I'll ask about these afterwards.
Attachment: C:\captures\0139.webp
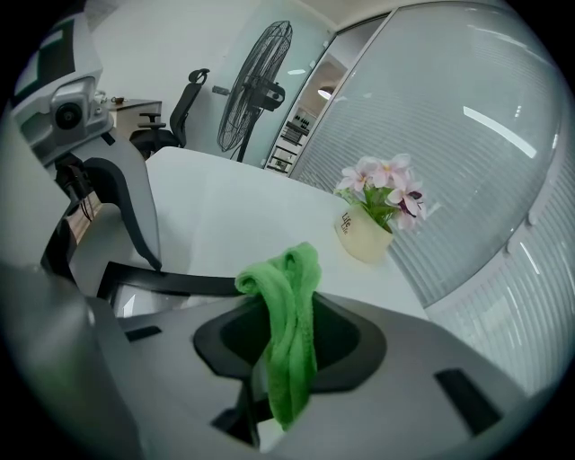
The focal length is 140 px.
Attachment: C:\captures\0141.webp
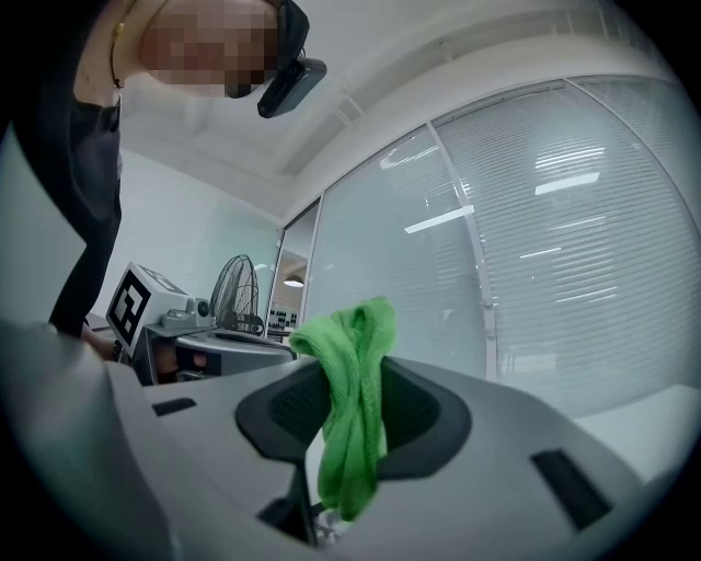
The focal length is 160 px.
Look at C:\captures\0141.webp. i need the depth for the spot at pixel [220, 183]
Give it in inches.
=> It's roughly 56.3 inches from the lens.
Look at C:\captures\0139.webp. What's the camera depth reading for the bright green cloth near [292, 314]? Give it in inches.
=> 3.3 inches.
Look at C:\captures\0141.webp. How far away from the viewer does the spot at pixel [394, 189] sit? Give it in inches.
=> Looks like 33.8 inches.
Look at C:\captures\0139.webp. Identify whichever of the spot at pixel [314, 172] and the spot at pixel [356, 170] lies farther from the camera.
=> The spot at pixel [314, 172], I'd say.
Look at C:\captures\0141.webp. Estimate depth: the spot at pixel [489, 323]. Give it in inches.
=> 17.1 inches.
